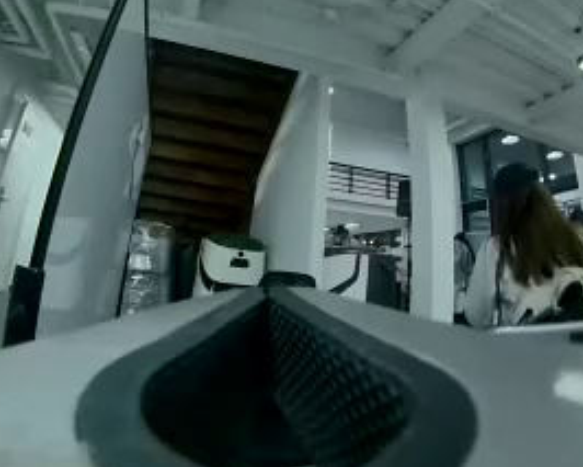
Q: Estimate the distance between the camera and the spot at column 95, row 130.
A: 1.5 feet
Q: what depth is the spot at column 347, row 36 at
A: 7.2 feet
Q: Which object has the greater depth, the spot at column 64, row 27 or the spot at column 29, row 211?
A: the spot at column 29, row 211
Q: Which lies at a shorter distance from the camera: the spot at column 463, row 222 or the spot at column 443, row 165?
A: the spot at column 443, row 165
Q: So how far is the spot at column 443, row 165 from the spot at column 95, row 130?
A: 8.3 feet
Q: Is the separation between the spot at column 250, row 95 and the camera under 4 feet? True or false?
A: false
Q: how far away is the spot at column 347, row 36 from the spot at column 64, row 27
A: 7.2 feet
